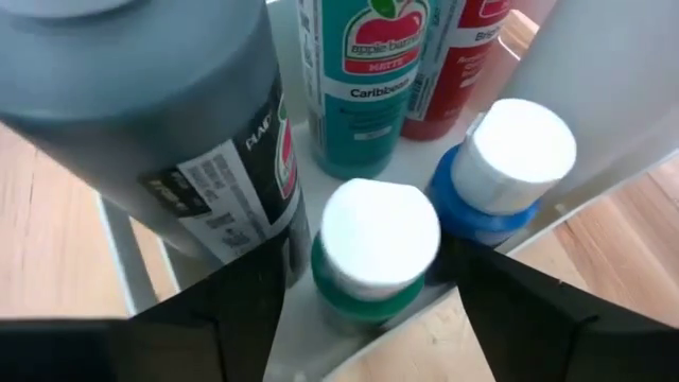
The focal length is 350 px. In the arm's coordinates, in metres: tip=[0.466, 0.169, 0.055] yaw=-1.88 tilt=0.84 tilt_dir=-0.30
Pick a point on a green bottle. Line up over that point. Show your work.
Green bottle: at (373, 255)
Going straight down, the gripper lands at: (373, 252)
Gap right in the image ≈ -0.003 m
Gap up in the image ≈ -0.011 m
Image right, in the arm's axes = (cos(yaw), sin(yaw)) = (cos(-1.88), sin(-1.88)) = (-0.304, -0.953)
Image up, in the arm's axes = (-sin(yaw), cos(yaw)) = (0.953, -0.304)
Move = gap right * image right + gap up * image up = -0.003 * (-0.304, -0.953) + (-0.011) * (0.953, -0.304) = (-0.010, 0.006) m
New position = tip + move = (0.466, 0.169) + (-0.010, 0.006) = (0.456, 0.175) m
Length of the move = sqrt((-0.010)^2 + 0.006^2) = 0.012 m
Lined up already (within 0.02 m)? 0.012 < 0.02, so yes
